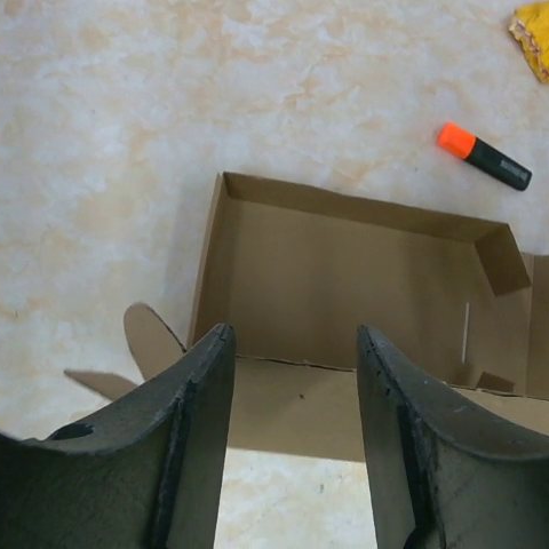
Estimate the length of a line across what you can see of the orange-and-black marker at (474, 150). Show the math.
Real size ~ 10.4 cm
Endpoints: (441, 131), (528, 181)
Size in pixels = sqrt((528 - 441)**2 + (181 - 131)**2) = 100 px
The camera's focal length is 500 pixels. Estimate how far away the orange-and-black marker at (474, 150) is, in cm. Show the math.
Depth = focal length * real size / size in pixels = 500 * 10.4 / 100 = 52.0 cm
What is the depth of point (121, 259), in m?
0.427
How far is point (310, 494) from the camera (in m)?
0.432
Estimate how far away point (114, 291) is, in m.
0.423
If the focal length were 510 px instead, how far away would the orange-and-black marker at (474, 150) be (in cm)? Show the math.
Depth = focal length * real size / size in pixels = 510 * 10.4 / 100 = 53.0 cm
